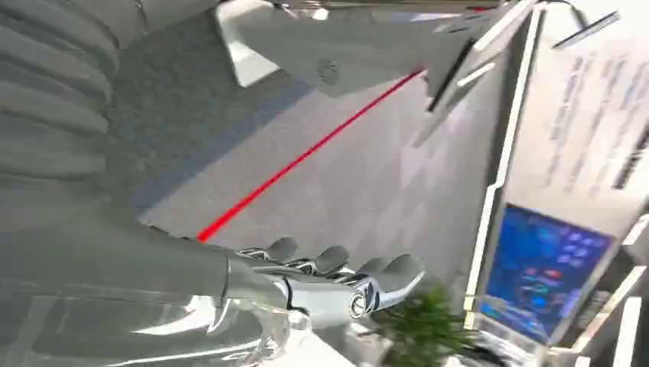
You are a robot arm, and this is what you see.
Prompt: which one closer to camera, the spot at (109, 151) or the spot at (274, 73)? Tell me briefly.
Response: It's the spot at (109, 151).

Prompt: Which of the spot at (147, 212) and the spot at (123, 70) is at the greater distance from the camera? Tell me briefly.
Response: The spot at (147, 212) is further.

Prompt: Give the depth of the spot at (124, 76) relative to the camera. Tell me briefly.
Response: The depth is 119 cm.

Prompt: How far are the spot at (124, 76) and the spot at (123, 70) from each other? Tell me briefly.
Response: About 2 cm apart.

